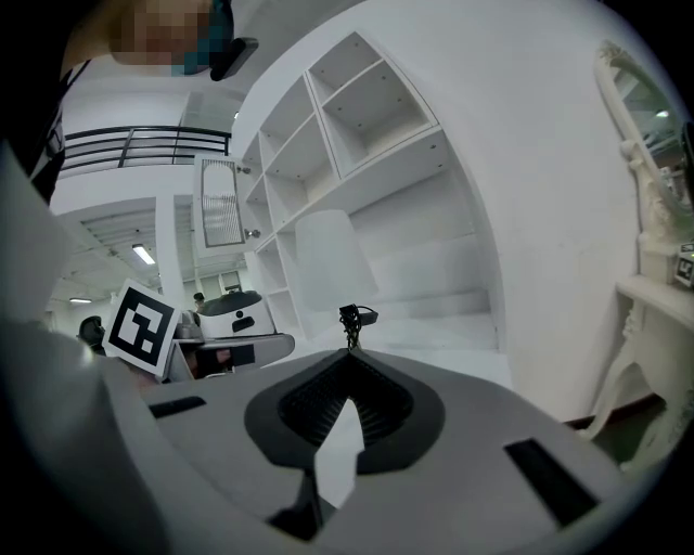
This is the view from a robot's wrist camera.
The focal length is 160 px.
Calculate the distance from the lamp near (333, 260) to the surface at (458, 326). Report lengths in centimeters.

45.2 cm

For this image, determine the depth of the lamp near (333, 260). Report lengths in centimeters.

27.8 cm

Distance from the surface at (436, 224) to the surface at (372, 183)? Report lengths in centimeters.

26.3 cm

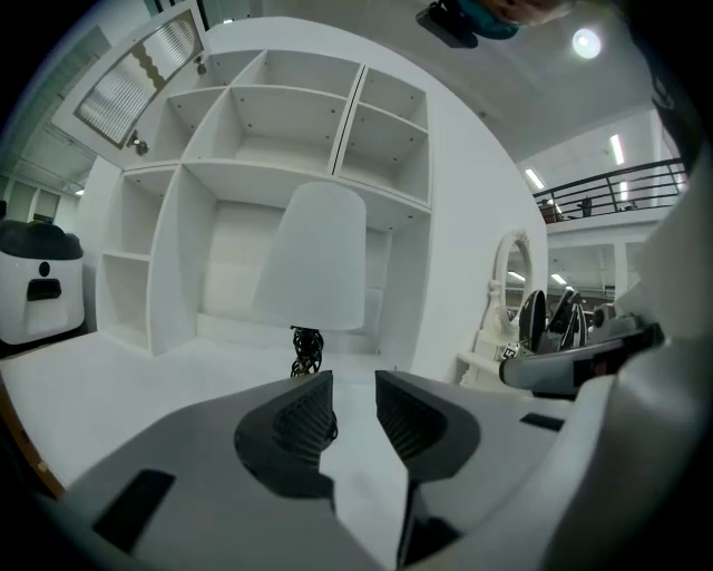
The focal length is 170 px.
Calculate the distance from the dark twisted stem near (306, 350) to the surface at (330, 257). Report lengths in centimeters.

14.4 cm

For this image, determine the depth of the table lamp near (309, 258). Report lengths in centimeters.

17.5 cm

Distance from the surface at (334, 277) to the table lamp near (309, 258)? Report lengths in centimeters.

3.4 cm

